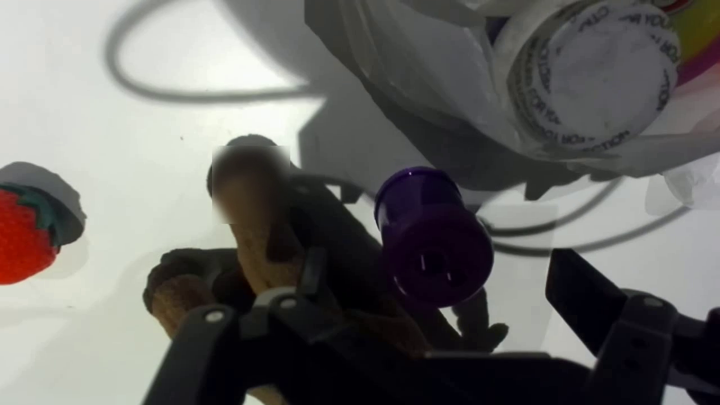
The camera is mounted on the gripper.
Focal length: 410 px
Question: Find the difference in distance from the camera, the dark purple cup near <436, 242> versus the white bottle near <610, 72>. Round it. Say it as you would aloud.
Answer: two inches

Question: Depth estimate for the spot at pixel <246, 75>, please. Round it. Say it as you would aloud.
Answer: seven inches

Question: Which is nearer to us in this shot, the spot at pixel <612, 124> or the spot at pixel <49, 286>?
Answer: the spot at pixel <612, 124>

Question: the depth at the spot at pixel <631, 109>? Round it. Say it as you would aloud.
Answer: four inches

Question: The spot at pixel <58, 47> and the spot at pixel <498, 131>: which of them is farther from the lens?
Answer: the spot at pixel <58, 47>

